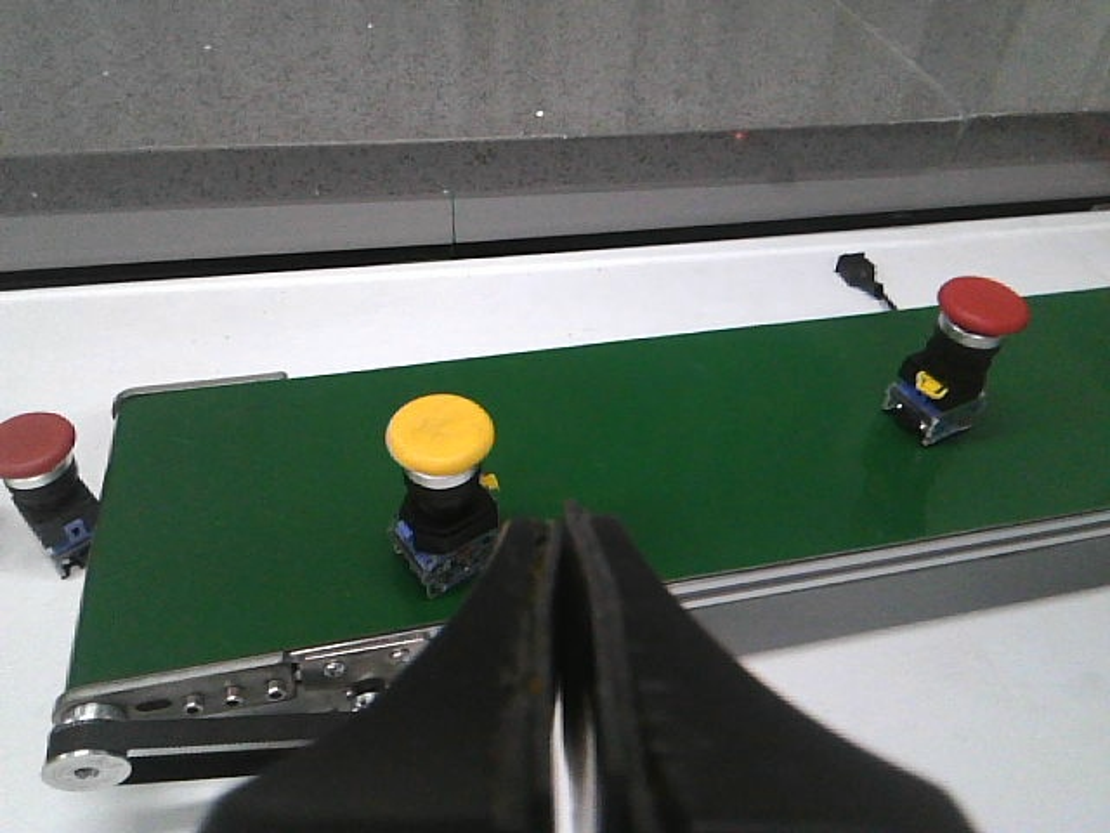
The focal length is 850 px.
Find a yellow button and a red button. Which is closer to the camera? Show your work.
Yellow button: pixel (441, 434), depth ≈ 29.7 cm
Red button: pixel (980, 304), depth ≈ 36.7 cm
Depths: 29.7 < 36.7
Closer to the camera: yellow button
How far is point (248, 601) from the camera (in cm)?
32.9
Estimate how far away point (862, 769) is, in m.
0.061
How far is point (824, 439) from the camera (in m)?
0.408
